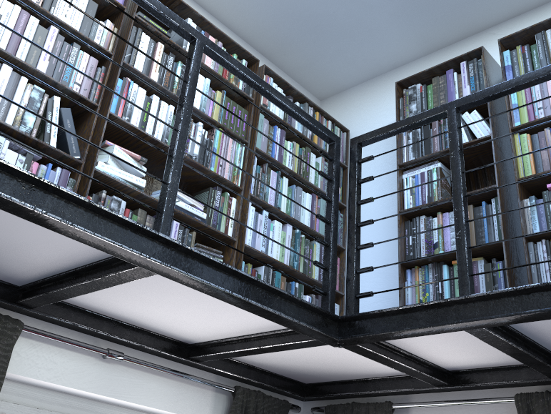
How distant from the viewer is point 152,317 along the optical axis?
269 centimetres

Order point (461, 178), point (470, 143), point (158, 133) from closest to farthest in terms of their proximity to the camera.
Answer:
1. point (461, 178)
2. point (158, 133)
3. point (470, 143)

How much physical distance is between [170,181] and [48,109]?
0.83 meters

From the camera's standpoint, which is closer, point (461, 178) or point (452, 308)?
point (452, 308)

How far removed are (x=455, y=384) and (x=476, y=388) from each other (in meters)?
0.10

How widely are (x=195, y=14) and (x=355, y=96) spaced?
1449 mm

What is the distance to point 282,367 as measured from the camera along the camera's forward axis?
3.32m

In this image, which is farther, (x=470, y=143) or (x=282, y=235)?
(x=282, y=235)

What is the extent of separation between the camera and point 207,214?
3.09 meters

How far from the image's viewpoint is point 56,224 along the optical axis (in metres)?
1.70

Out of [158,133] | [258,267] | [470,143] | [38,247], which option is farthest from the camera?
[258,267]

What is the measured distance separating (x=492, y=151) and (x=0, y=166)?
2.33 metres

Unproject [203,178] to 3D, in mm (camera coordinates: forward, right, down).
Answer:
(3197, -363, -145)

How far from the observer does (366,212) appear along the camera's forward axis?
3903mm

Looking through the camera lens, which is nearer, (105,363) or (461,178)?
(461,178)

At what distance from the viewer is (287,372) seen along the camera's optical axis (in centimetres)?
340

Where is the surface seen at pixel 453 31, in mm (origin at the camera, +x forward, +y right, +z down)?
(3850, 1102, -1080)

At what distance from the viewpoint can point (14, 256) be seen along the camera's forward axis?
2.18 meters

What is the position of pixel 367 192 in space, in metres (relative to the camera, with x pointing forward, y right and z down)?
(3.96, 0.57, -0.09)

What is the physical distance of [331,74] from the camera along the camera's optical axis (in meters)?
4.33

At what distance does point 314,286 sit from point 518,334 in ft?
2.57

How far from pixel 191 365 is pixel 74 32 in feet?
5.37

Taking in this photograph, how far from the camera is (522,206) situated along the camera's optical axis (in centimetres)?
292
